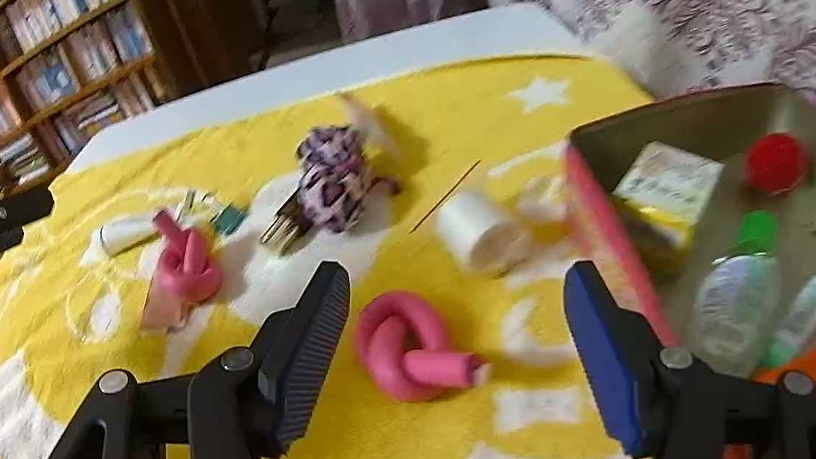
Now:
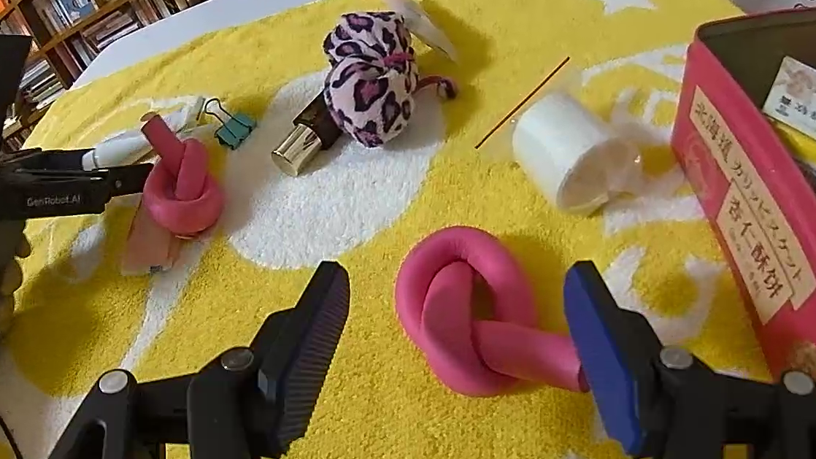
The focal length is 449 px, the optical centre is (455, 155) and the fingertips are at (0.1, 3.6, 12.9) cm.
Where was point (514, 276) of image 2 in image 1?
[436, 323]
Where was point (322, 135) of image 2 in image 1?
[298, 224]
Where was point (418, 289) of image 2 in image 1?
[368, 334]
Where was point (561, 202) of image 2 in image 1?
[471, 270]
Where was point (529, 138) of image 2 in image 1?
[448, 224]
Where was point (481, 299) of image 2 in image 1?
[412, 340]
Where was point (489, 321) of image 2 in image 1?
[418, 353]
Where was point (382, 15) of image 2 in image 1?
[341, 128]
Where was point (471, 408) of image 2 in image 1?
[409, 412]
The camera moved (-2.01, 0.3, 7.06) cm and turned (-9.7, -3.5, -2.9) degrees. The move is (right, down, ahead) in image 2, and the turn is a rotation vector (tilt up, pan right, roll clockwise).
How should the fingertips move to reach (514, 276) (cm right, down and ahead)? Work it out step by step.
Match in image 1: (436, 323)
Lens distortion: too large to triangulate
Estimated depth: about 14.9 cm
Right of the camera: about 2.0 cm
Down from the camera: about 4.2 cm
From the fingertips = (right, down, depth) - fingertips = (2.0, 4.2, 14.9) - (0.1, 3.6, 12.9) = (1.9, 0.6, 2.0) cm
Between the fingers? no
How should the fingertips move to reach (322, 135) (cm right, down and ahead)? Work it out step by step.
Match in image 1: (298, 224)
Lens distortion: small
Corrected for the turn = (298, 224) rotated by (9.7, 3.5, 2.9) degrees = (328, 140)
Shift in x = 328 - 322 = 6 px, too small to triangulate
Estimated depth: about 23.4 cm
Right of the camera: about -7.2 cm
Down from the camera: about -1.1 cm
From the fingertips = (right, down, depth) - fingertips = (-7.2, -1.1, 23.4) - (0.1, 3.6, 12.9) = (-7.3, -4.7, 10.5) cm
Between the fingers? no
